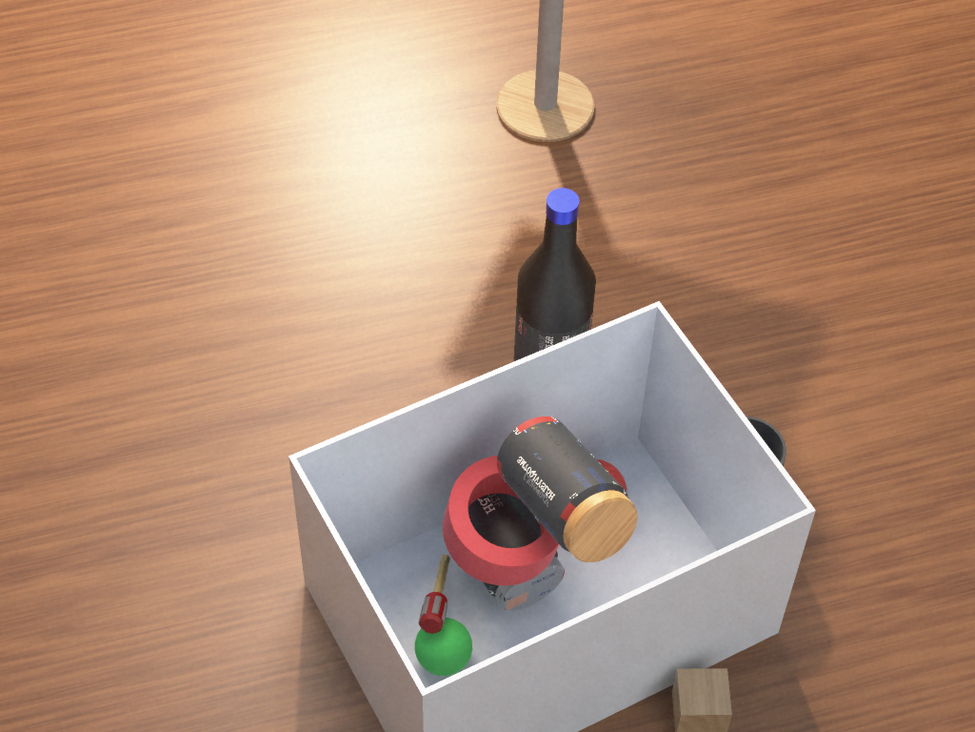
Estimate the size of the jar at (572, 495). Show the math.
True span ~ 14.5 cm
Opposite edges: (513, 430), (620, 548)
Apparent span = sqrt((620 - 513)**2 + (548 - 430)**2) = 159 px
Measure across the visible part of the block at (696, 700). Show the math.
True span ~ 5.1 cm
Opposite edges: (673, 701), (729, 699)
Apparent span = sqrt((729 - 673)**2 + (701 - 699)**2) = 56 px
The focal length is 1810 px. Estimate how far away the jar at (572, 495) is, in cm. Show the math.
Depth = focal length * true span / apparent span = 1810 * 14.5 / 159 = 165.1 cm
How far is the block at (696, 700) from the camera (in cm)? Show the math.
Depth = focal length * true span / apparent span = 1810 * 5.1 / 56 = 164.8 cm
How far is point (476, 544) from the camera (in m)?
1.639
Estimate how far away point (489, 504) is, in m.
1.721
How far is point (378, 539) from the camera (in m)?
1.762
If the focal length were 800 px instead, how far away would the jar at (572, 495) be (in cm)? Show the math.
Depth = focal length * true span / apparent span = 800 * 14.5 / 159 = 73.0 cm
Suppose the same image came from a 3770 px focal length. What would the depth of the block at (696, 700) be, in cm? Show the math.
Depth = focal length * true span / apparent span = 3770 * 5.1 / 56 = 343.3 cm
